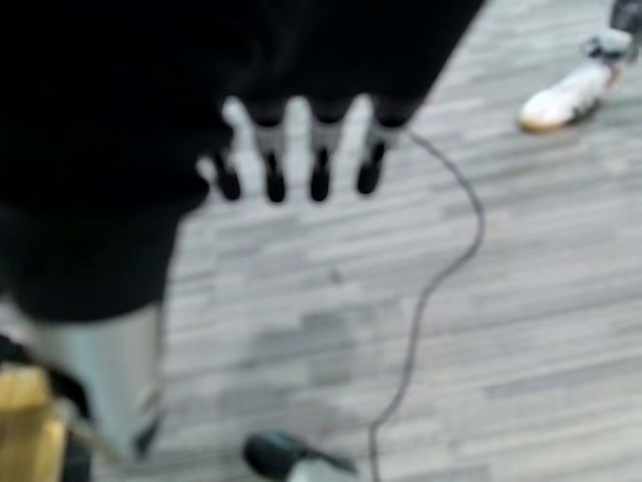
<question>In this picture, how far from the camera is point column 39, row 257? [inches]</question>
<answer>Around 5.4 inches</answer>
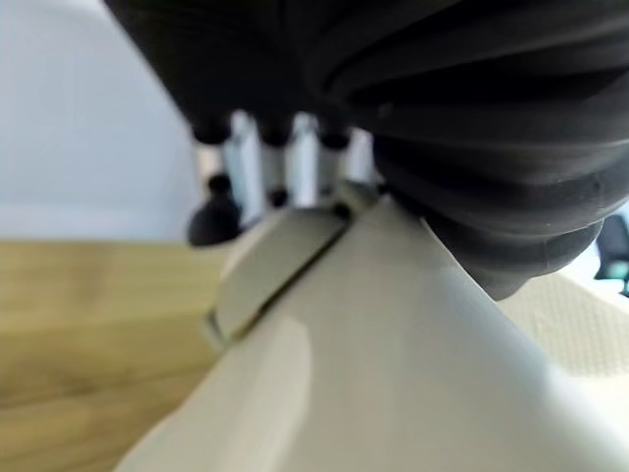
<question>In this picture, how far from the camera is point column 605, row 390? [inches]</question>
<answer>Around 4.4 inches</answer>
